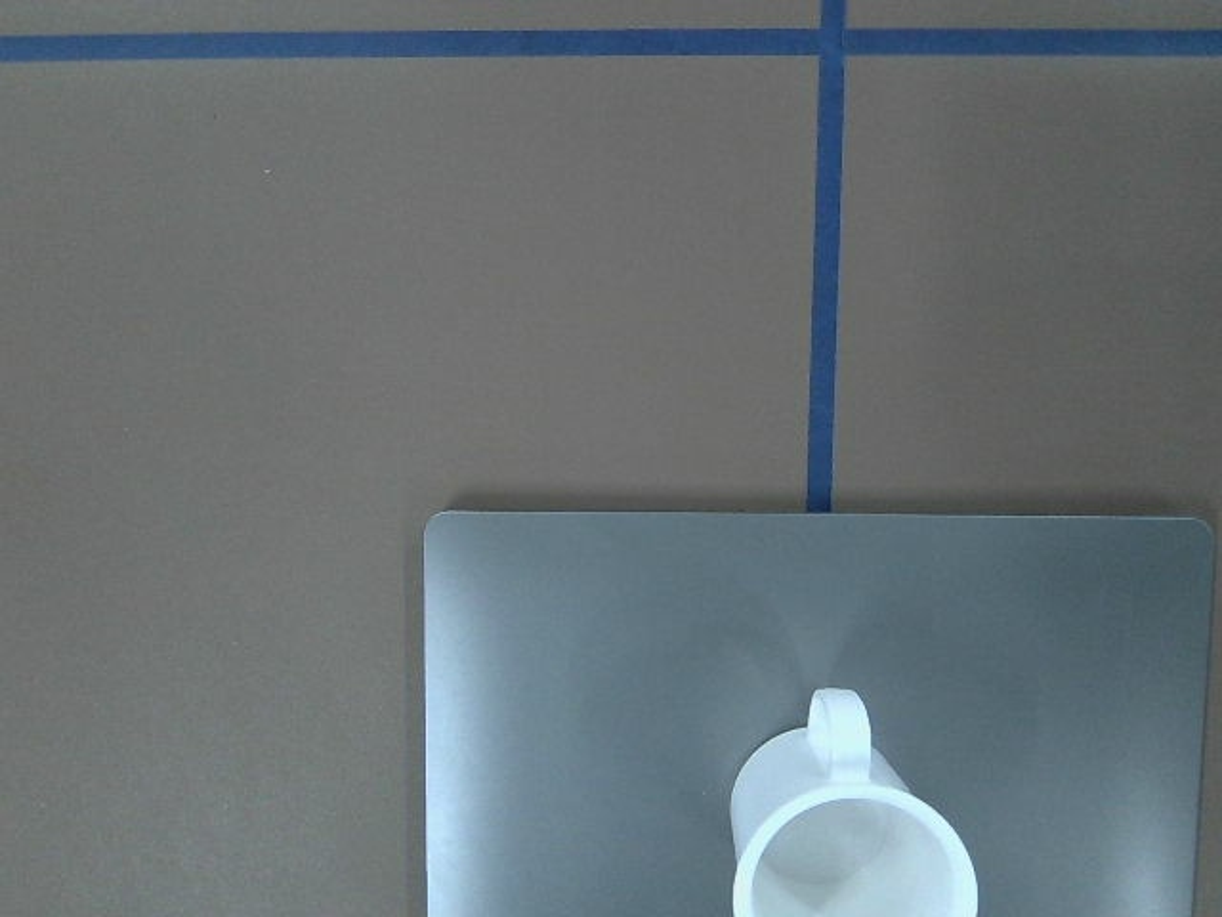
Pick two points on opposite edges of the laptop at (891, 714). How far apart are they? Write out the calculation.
Actual span ≈ 30.7 cm
Edges: (424, 714), (1203, 714)
Span in the image = 1203 - 424 = 779 px
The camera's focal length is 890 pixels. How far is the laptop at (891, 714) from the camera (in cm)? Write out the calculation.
Depth = focal length * actual span / span in the image = 890 * 30.7 / 779 = 35.1 cm
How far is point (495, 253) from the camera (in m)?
0.353
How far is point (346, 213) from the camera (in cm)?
35.4
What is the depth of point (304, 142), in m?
0.353
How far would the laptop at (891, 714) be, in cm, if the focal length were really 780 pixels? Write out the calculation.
Depth = focal length * actual span / span in the image = 780 * 30.7 / 779 = 30.7 cm
